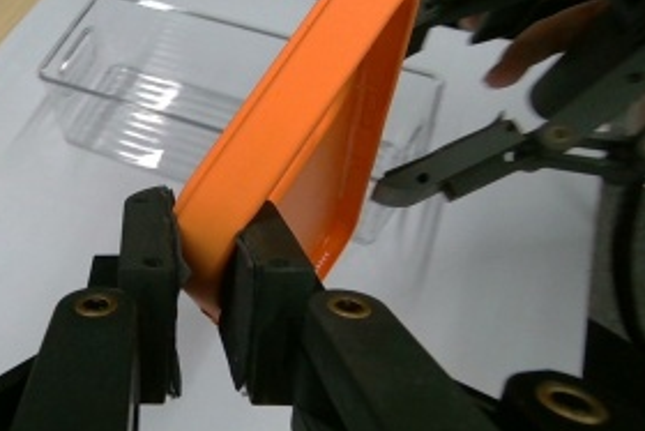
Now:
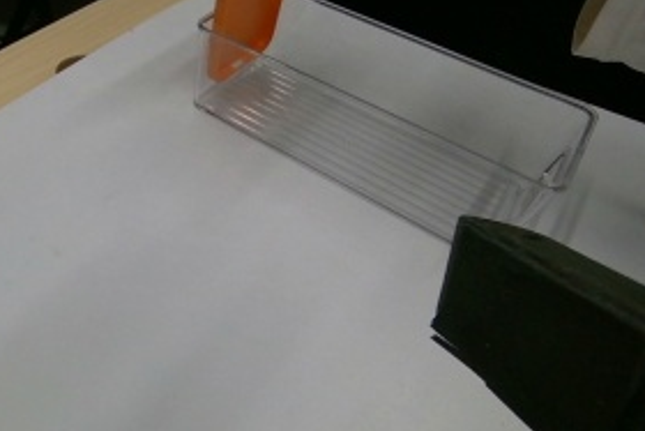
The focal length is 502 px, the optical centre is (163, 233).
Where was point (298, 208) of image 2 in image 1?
hidden
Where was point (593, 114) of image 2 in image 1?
[441, 78]
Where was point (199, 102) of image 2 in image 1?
[69, 136]
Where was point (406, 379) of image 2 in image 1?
hidden
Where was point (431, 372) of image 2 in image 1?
hidden
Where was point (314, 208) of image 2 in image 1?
hidden
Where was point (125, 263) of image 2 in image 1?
[32, 345]
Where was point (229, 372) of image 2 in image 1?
out of view
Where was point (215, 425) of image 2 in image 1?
out of view
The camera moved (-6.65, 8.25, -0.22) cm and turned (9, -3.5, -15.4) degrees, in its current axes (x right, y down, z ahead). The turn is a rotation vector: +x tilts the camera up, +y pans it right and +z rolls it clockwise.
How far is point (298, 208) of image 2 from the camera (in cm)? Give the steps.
Match in image 1: hidden, so can't triangulate
Depth ≈ 36.2 cm
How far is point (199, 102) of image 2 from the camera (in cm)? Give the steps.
Match in image 1: (69, 136)
Lens distortion: small
With the camera's turn undone = (69, 136) rotated by (-9, 3.5, 15.4) degrees = (120, 199)
Parallax in y = 199 − 102 = 97 px
Pixels from centre = 199 − 233 = -34 px
Depth = (focal length × move down − pixels from centre × move ahead) ÷ parallax = (502 × 8.25 − (-34) × (-0.22)) ÷ 97 = (4141.5 − 7.48) ÷ 97 = 4134.02 ÷ 97 = 42.6 cm
